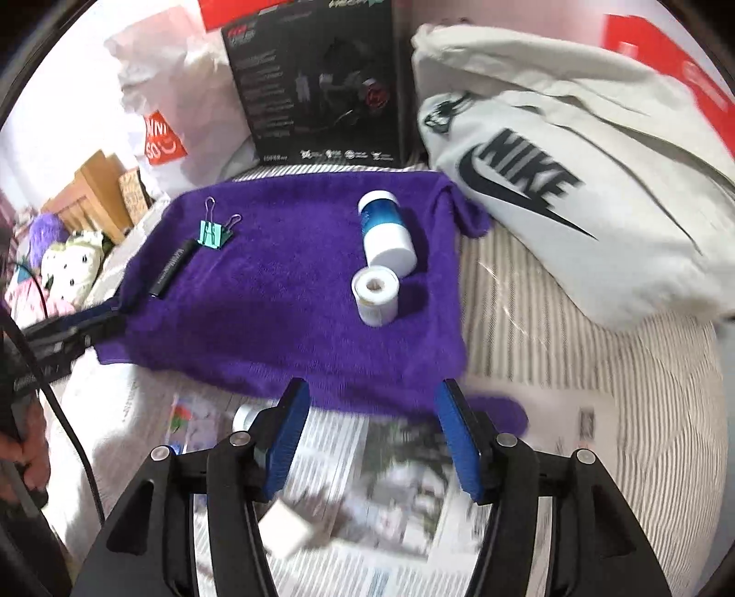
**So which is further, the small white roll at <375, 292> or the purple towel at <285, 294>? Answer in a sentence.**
The purple towel is farther.

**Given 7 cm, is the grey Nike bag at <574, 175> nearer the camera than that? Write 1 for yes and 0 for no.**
0

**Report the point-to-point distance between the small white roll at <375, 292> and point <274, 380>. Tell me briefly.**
About 8.1 cm.

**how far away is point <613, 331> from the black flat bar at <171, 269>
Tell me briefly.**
Roughly 42.8 cm in a straight line.

